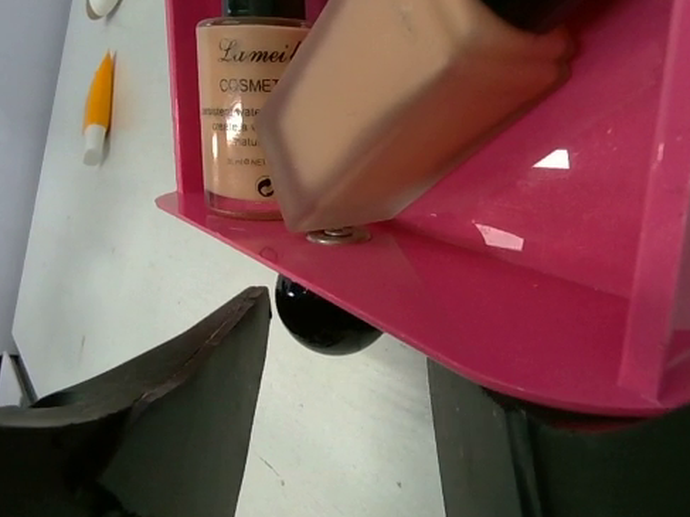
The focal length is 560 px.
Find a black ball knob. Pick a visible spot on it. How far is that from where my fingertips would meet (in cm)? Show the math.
Where the fingertips would meet: pixel (345, 302), depth ≈ 14.9 cm
Black ball knob: pixel (329, 330), depth ≈ 13.0 cm
Ahead = object depth - fingertip depth = 13.0 - 14.9 = -1.9 cm
Right of the fingertips ≈ -0.3 cm
Down from the fingertips ≈ 0.5 cm
Total distance = √(ahead² + right² + down²) = √((-1.9)² + (-0.3)² + 0.5²) = 2.0 cm
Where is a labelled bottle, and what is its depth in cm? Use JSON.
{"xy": [247, 47], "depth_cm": 14.1}
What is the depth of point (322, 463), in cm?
21.6
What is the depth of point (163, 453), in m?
0.075
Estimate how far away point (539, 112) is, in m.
0.107
